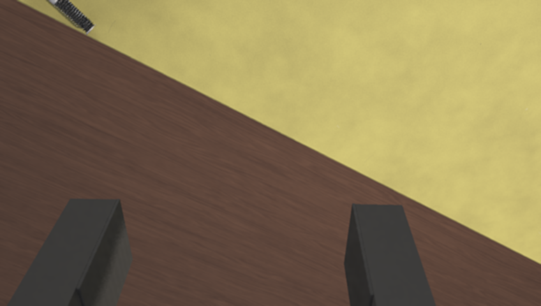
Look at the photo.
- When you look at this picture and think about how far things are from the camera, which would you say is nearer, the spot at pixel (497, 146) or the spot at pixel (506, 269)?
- The spot at pixel (497, 146)
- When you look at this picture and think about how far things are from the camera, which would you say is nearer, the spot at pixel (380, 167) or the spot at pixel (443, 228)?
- The spot at pixel (380, 167)
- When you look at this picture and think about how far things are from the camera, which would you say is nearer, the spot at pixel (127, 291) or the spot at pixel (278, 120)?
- The spot at pixel (278, 120)
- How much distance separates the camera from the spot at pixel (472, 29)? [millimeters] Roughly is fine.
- 382mm
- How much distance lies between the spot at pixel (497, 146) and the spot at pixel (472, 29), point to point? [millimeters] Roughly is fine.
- 124mm
